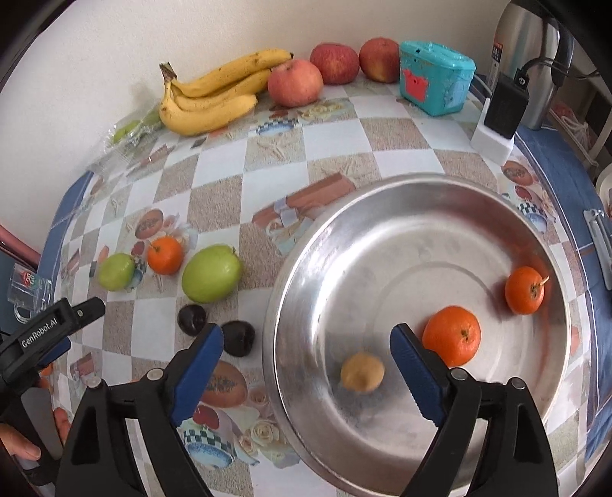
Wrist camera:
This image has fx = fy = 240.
Q: Estimate depth: the teal box at (436, 84).
a) 549 mm
b) 309 mm
c) 174 mm
d) 974 mm
A: c) 174 mm
Q: Range to the small tan fruit at (362, 372)?
a) 12 mm
b) 127 mm
c) 58 mm
d) 27 mm
A: b) 127 mm
Q: In this image, which is closer: point (326, 388) or the steel bowl at (382, 213)?
a) point (326, 388)
b) the steel bowl at (382, 213)
A: a) point (326, 388)
Q: What is the distance between the camera and point (243, 185)?
a) 822 mm
b) 115 mm
c) 221 mm
d) 426 mm
A: c) 221 mm
Q: Compute the depth of point (303, 62) in camera coordinates.
a) 432 mm
b) 214 mm
c) 106 mm
A: b) 214 mm
